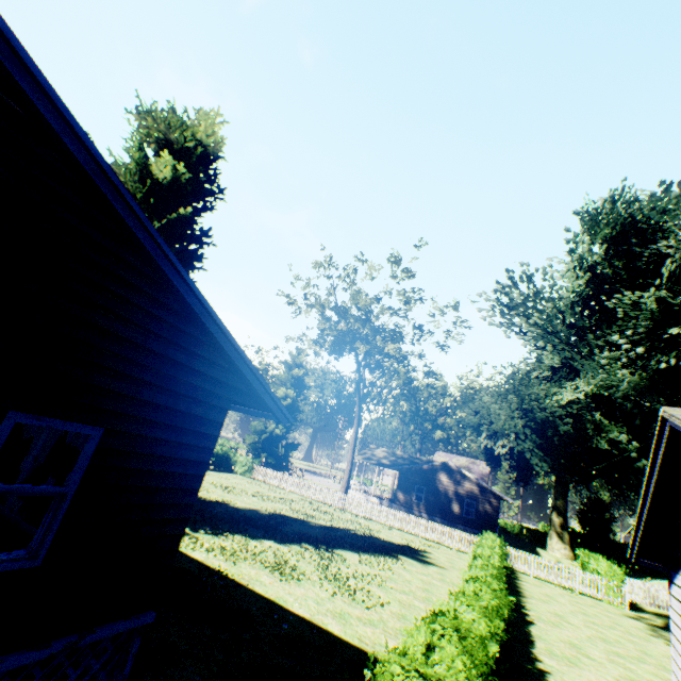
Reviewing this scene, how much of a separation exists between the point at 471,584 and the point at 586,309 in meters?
13.7

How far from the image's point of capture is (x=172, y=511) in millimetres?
5488

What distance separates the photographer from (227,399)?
6.33 metres

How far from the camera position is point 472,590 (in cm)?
884

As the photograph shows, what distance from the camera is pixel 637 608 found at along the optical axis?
69.8 feet

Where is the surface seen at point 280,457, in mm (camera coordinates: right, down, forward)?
(-7057, 13677, 39969)

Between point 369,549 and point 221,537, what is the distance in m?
8.38

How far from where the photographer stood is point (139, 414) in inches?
191

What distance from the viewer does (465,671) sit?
16.4 ft

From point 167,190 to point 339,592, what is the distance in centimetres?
1878

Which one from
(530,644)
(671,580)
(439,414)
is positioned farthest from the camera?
(439,414)

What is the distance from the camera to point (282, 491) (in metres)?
31.2

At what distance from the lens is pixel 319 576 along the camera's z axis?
12.0 metres

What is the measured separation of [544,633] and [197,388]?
15718 mm

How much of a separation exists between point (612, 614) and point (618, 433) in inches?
741

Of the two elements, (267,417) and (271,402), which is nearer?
(271,402)

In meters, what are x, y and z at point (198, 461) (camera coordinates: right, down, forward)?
(-2.44, 2.08, 5.86)

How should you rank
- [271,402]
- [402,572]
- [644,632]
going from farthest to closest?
1. [644,632]
2. [402,572]
3. [271,402]

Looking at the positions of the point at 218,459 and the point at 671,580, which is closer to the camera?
the point at 671,580

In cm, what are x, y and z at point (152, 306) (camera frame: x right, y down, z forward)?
(-270, -48, 489)

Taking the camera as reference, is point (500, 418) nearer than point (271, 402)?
No

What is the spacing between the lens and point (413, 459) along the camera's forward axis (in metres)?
41.2

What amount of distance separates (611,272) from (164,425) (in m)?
18.2
